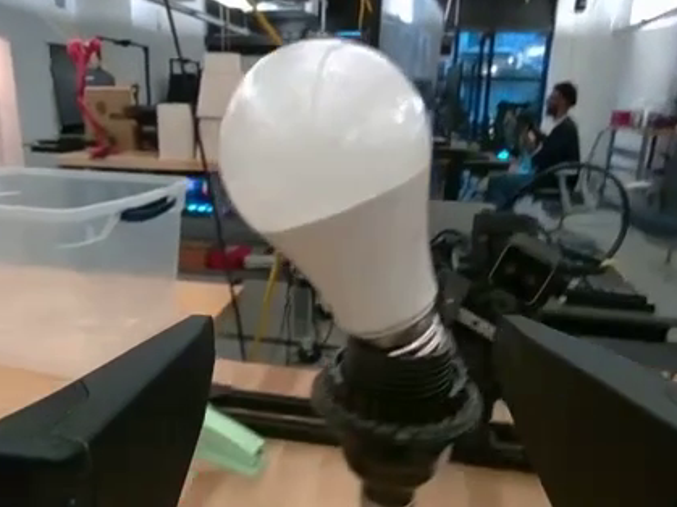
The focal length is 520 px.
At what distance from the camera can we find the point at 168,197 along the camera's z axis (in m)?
0.826

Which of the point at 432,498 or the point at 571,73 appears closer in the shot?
the point at 432,498

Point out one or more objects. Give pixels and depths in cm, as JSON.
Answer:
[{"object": "dark socket", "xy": [393, 394], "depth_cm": 15.7}]

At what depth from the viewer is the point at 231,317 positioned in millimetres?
1047

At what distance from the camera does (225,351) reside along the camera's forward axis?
1.064 metres

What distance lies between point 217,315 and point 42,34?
5.532 meters

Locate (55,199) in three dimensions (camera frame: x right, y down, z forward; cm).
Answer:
(-53.3, -10.2, 95.6)

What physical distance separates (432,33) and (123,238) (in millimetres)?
937

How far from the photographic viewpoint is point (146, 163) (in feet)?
7.613

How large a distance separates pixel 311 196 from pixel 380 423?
0.237 feet

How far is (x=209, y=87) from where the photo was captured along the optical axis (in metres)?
2.283

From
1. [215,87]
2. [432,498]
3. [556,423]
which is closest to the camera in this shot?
[556,423]

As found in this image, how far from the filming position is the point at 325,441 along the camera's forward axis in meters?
0.672

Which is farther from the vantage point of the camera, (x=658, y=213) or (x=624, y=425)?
(x=658, y=213)

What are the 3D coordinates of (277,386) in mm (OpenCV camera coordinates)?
(-91, 196, 767)

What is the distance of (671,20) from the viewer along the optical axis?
5144mm

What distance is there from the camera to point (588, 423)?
80 millimetres

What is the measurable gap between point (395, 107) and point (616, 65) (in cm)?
613.4
